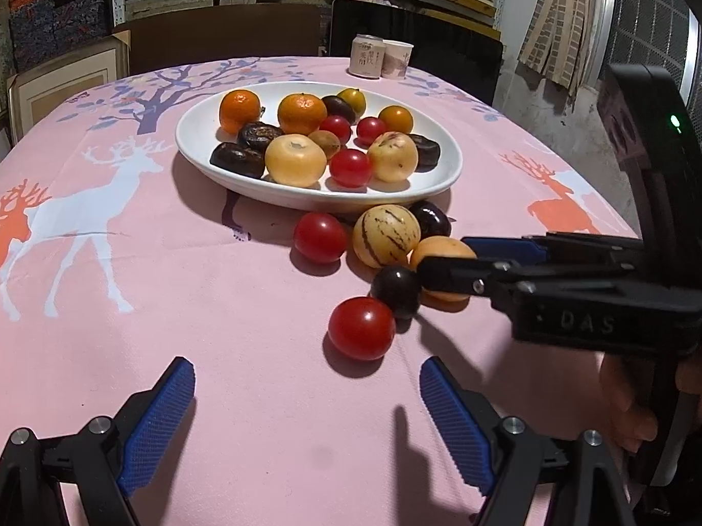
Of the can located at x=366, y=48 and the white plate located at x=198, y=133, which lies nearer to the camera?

The white plate

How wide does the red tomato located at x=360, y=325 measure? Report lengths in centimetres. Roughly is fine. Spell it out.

Three centimetres

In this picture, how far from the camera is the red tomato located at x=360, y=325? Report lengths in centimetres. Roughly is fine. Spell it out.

Thirteen centimetres

